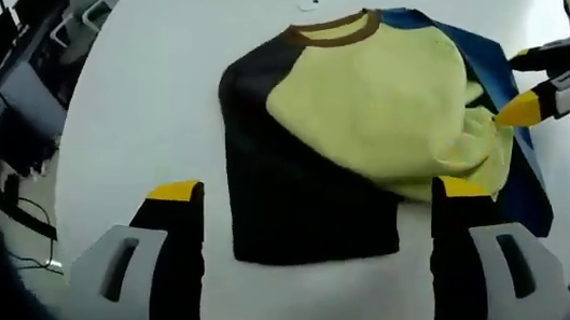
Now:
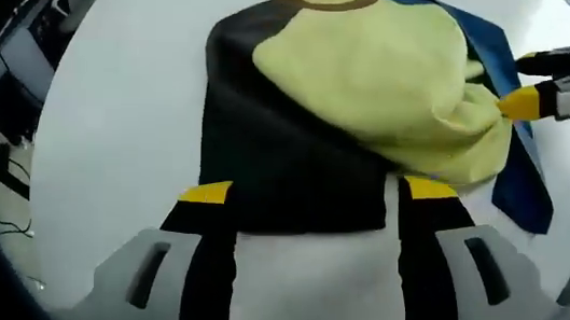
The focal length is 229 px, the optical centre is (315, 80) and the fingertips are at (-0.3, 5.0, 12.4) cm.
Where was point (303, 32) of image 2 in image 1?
[310, 72]
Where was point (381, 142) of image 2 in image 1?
[392, 180]
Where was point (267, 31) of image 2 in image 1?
[276, 75]
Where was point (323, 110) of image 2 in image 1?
[337, 154]
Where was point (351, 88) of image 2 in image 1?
[359, 127]
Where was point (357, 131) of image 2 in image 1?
[369, 172]
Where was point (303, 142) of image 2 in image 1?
[320, 184]
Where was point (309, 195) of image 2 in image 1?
[329, 229]
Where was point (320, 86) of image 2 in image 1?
[331, 129]
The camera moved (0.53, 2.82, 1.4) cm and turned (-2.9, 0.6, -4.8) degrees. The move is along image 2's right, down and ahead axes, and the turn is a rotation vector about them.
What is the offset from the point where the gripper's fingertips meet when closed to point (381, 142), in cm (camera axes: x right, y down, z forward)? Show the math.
In image 1: (392, 180)
Lens distortion: too large to triangulate
Depth by eye: about 13.7 cm
Right of the camera: about 4.2 cm
Down from the camera: about 3.9 cm
From the fingertips = (right, down, depth) - fingertips = (4.2, 3.9, 13.7) - (-0.3, 5.0, 12.4) = (4.5, -1.1, 1.3) cm
Between the fingers? maybe
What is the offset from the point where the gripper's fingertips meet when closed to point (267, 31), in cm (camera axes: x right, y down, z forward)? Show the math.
In image 1: (276, 75)
Lens distortion: small
Corrected for the turn = (276, 75) rotated by (2.9, -0.6, 4.8) degrees = (274, 60)
Parallax in y = 60 - 31 = 29 px
Pixels from centre = 60 - 80 = -20 px
Depth = (focal length * move down - pixels from centre * move ahead) / parallax = (229 * 2.82 - (-20) * 1.4) / 29 = (645.78 - (-28)) / 29 = 673.78 / 29 = 23.2 cm
Right of the camera: about -5.0 cm
Down from the camera: about -5.1 cm
From the fingertips = (right, down, depth) - fingertips = (-5.0, -5.1, 23.2) - (-0.3, 5.0, 12.4) = (-4.7, -10.1, 10.8) cm
Between the fingers? no
